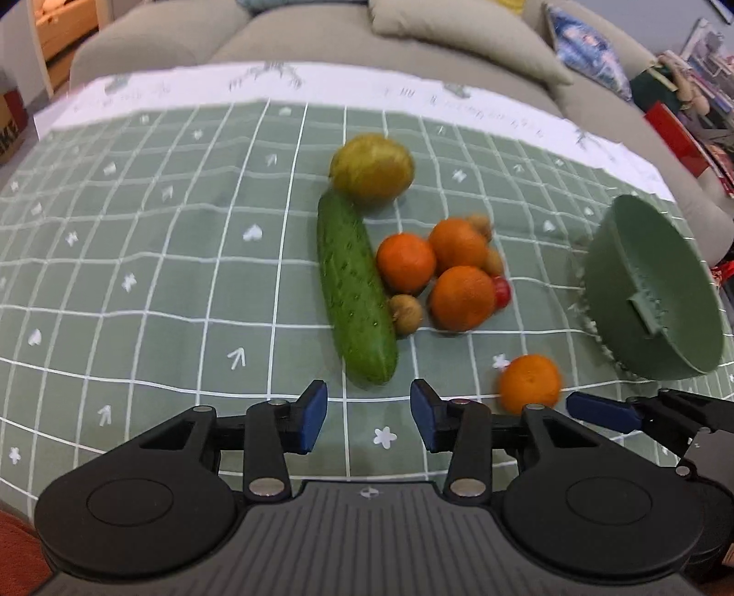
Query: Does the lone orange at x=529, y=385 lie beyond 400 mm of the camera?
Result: no
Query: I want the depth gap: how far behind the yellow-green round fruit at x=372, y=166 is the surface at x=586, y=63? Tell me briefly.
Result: Approximately 441 mm.
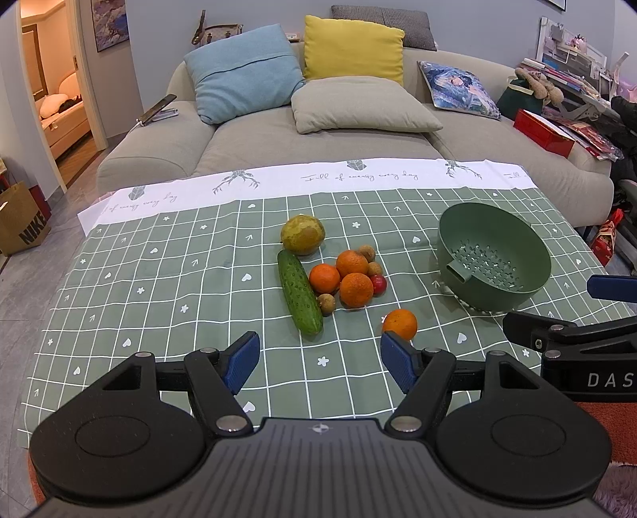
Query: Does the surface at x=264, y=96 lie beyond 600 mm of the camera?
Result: yes
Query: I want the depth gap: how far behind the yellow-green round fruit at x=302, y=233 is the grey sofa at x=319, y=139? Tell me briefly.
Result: Approximately 352 mm.
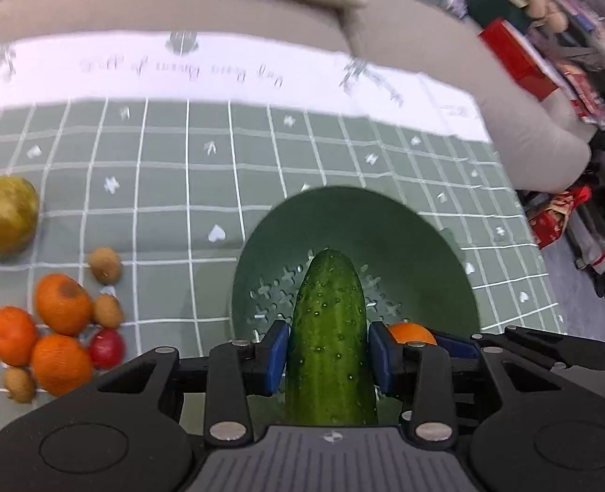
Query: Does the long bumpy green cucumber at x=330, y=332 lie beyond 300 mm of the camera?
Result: no
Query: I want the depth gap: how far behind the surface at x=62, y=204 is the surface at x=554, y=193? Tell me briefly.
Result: Approximately 827 mm.
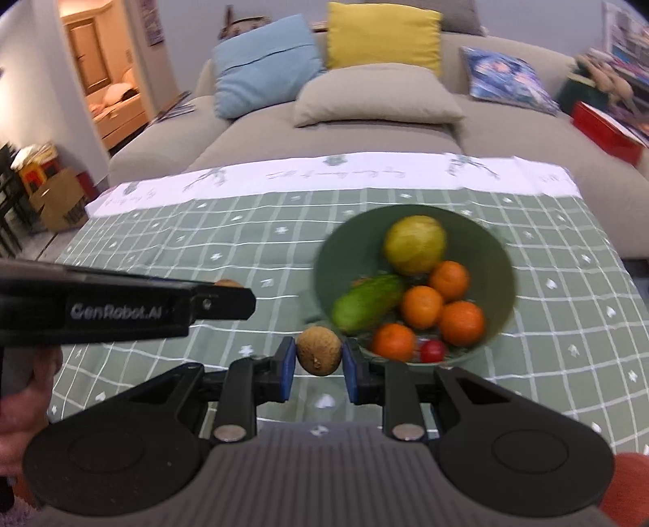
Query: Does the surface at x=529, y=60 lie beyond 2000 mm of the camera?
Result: no
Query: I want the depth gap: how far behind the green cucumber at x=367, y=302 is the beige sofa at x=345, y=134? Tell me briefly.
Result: Approximately 444 mm.
